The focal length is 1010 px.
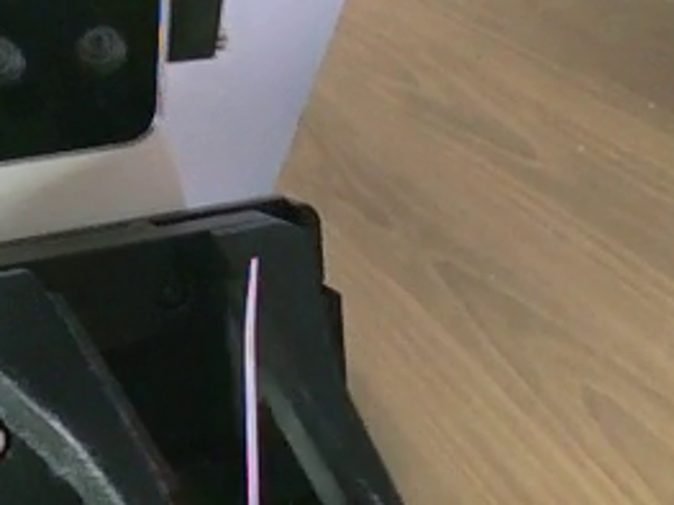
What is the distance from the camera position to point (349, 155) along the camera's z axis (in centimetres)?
60.7

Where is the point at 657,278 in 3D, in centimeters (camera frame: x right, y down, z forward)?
(11.8, 0.9, 38.1)

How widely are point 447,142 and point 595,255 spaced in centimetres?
13.1

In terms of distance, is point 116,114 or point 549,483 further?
point 549,483

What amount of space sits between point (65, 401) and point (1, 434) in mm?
29

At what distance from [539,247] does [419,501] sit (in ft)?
0.44

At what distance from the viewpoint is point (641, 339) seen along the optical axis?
38.1 cm

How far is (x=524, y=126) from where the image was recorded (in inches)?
18.37

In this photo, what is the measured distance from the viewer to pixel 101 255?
0.18m

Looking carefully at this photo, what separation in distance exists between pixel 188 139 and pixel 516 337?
0.34 meters

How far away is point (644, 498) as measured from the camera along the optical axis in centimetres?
36.5

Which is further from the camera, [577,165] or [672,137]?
[577,165]

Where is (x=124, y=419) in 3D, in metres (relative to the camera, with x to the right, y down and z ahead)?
(-0.031, 0.024, 0.142)

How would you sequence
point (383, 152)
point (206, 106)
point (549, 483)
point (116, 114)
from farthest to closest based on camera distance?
point (206, 106)
point (383, 152)
point (549, 483)
point (116, 114)

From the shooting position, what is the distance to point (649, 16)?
1.348 ft

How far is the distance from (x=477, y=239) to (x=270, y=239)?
0.30 metres

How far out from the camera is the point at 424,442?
48.5 cm

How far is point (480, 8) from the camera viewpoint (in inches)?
20.37

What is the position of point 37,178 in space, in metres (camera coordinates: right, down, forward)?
(-0.057, -0.014, 0.185)

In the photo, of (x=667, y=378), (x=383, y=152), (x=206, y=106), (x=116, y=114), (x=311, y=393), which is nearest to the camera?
(x=311, y=393)

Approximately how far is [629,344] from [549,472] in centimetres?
6.3

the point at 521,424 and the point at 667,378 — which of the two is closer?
the point at 667,378

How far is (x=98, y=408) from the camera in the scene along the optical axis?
0.469 feet
